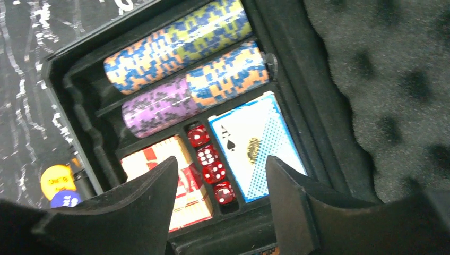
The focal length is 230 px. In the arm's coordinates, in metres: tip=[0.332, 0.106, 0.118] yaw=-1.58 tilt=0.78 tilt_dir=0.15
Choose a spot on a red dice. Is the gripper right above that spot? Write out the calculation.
Red dice: at (197, 134)
Going straight down, the gripper lands at: (227, 139)
Gap right in the picture ≈ -0.031 m
Gap up in the picture ≈ 0.005 m
Picture right, in the arm's axes = (cos(yaw), sin(yaw)) = (cos(-1.58), sin(-1.58)) = (-0.009, -1.000)
Picture up, in the arm's axes = (-sin(yaw), cos(yaw)) = (1.000, -0.009)
Move = gap right * picture right + gap up * picture up = -0.031 * (-0.009, -1.000) + 0.005 * (1.000, -0.009) = (0.005, 0.031) m
Goal = tip + move = (0.332, 0.106) + (0.005, 0.031) = (0.337, 0.137) m
Distance to move = sqrt(0.005^2 + 0.031^2) = 0.031 m
Lined up (within 0.02 m)? 0.031 >= 0.02, so no
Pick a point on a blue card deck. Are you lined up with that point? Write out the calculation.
Blue card deck: at (250, 131)
Going straight down, the gripper lands at: (227, 139)
Gap right in the picture ≈ 0.022 m
Gap up in the picture ≈ 0.008 m
Picture right, in the arm's axes = (cos(yaw), sin(yaw)) = (cos(-1.58), sin(-1.58)) = (-0.009, -1.000)
Picture up, in the arm's axes = (-sin(yaw), cos(yaw)) = (1.000, -0.009)
Move = gap right * picture right + gap up * picture up = 0.022 * (-0.009, -1.000) + 0.008 * (1.000, -0.009) = (0.008, -0.022) m
Goal = tip + move = (0.332, 0.106) + (0.008, -0.022) = (0.340, 0.084) m
Distance to move = sqrt(0.008^2 + (-0.022)^2) = 0.023 m
Lined up (within 0.02 m)? 0.023 >= 0.02, so no
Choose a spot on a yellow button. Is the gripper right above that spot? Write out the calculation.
Yellow button: at (57, 180)
Going straight down, the gripper lands at: (227, 139)
Gap right in the picture ≈ -0.215 m
Gap up in the picture ≈ -0.058 m
Picture right, in the arm's axes = (cos(yaw), sin(yaw)) = (cos(-1.58), sin(-1.58)) = (-0.009, -1.000)
Picture up, in the arm's axes = (-sin(yaw), cos(yaw)) = (1.000, -0.009)
Move = gap right * picture right + gap up * picture up = -0.215 * (-0.009, -1.000) + (-0.058) * (1.000, -0.009) = (-0.056, 0.216) m
Goal = tip + move = (0.332, 0.106) + (-0.056, 0.216) = (0.276, 0.322) m
Distance to move = sqrt((-0.056)^2 + 0.216^2) = 0.223 m
Lined up (within 0.02 m)? 0.223 >= 0.02, so no
